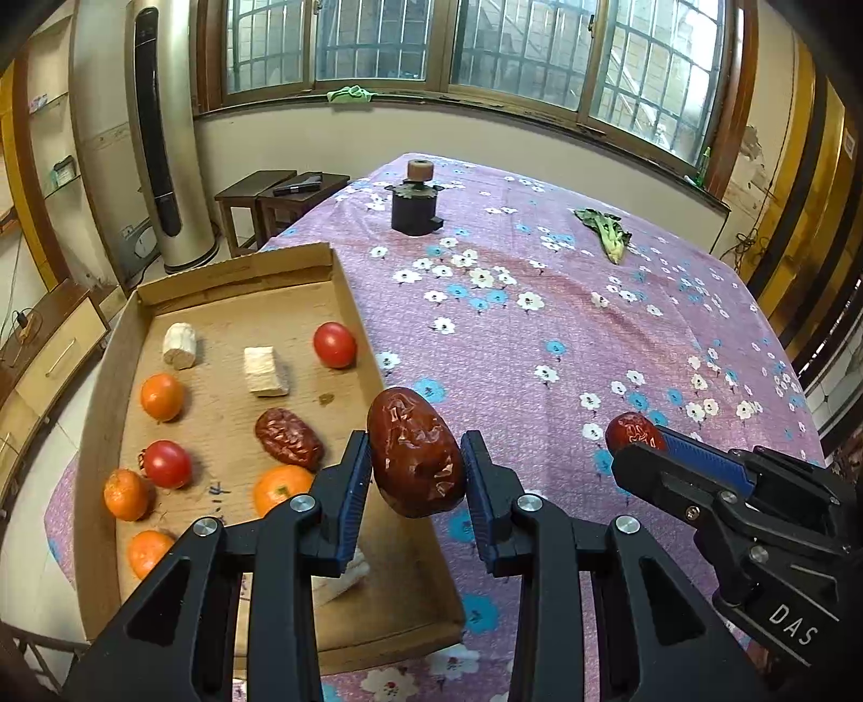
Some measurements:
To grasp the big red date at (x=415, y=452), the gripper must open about 29mm.
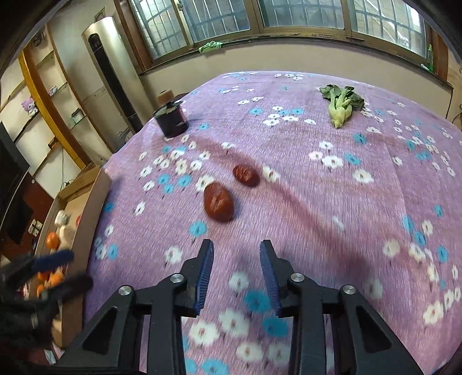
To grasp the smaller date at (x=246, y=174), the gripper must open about 23mm.
